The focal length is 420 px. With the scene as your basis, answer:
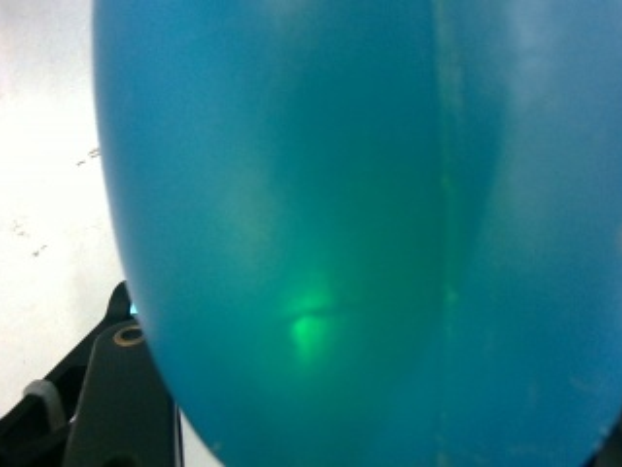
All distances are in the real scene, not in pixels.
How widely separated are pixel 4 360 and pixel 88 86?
0.155 m

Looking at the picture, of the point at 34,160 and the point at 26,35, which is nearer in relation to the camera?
the point at 34,160

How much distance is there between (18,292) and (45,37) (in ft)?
0.546

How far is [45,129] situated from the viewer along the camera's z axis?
22.9 centimetres

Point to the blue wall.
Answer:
[389,222]

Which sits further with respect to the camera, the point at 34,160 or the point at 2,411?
the point at 34,160

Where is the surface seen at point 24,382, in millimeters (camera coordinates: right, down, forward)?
(-124, 64, 176)

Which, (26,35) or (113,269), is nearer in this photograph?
(113,269)

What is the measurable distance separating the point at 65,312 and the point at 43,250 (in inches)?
1.40

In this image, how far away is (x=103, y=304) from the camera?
0.189m

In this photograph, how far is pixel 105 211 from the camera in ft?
0.684

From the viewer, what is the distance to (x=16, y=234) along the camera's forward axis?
20.4 centimetres

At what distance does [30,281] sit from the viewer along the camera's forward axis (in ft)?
0.638

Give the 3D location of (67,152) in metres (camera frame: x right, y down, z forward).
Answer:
(-0.132, -0.044, 0.223)

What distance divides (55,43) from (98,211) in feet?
0.417

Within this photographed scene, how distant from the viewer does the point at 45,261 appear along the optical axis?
198 mm

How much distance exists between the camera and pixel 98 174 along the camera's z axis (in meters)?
0.217

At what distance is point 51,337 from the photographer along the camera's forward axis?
0.184 meters
